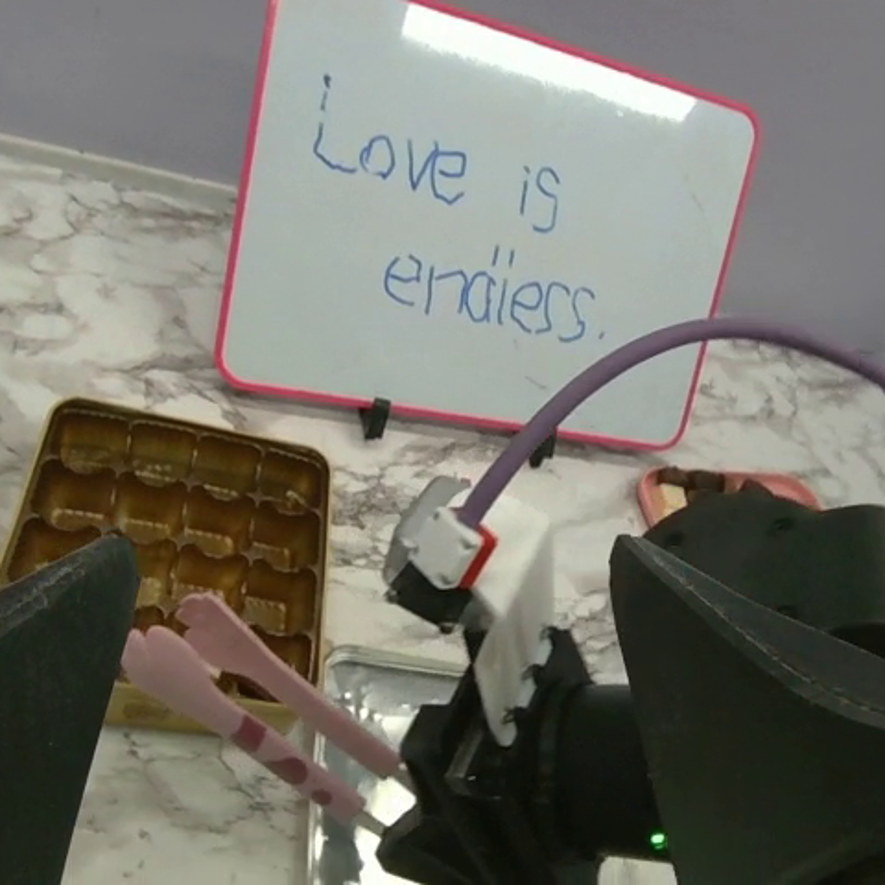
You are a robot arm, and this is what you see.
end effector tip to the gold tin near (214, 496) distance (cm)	37.3
